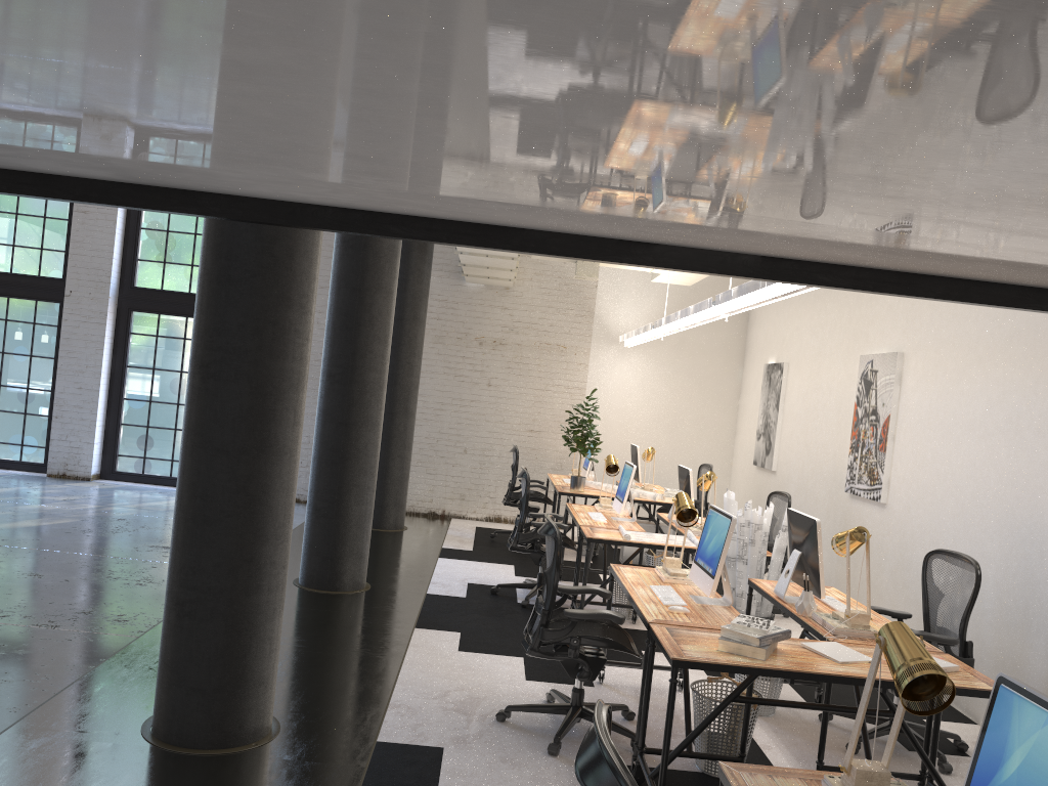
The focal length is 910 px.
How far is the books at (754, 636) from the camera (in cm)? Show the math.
Opposite edges: (720, 631), (789, 637)
Real span ≈ 29.5 cm
Span in the image = √((789 − 720)² + (637 − 631)²) = 69 px
Depth = focal length × real span ÷ span in the image = 910 × 29.5 ÷ 69 = 389.1 cm
